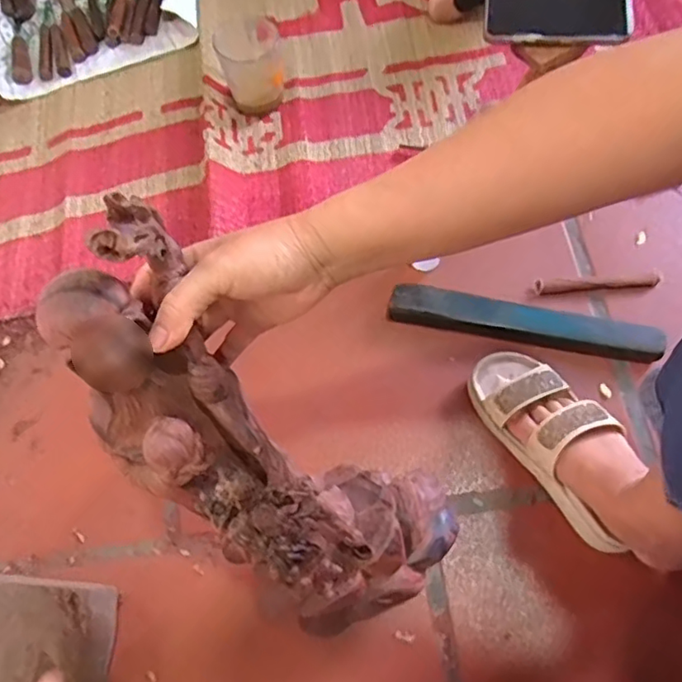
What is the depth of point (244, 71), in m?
0.78
